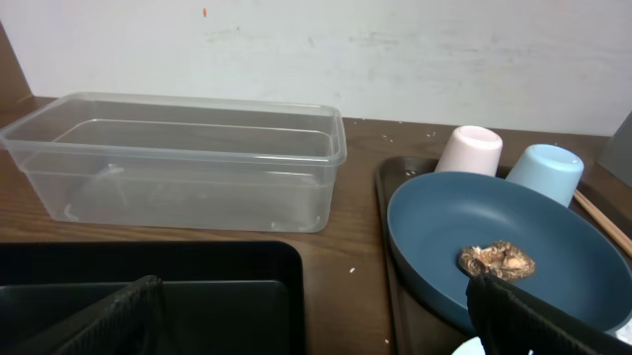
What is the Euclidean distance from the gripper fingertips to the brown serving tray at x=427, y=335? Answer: 20.1cm.
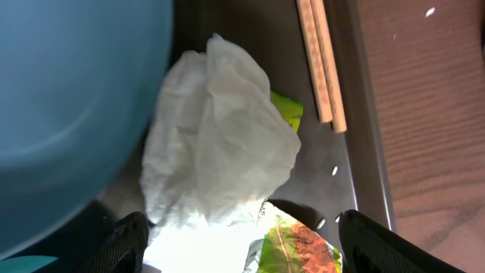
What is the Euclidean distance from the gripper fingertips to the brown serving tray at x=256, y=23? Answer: 11.5cm.
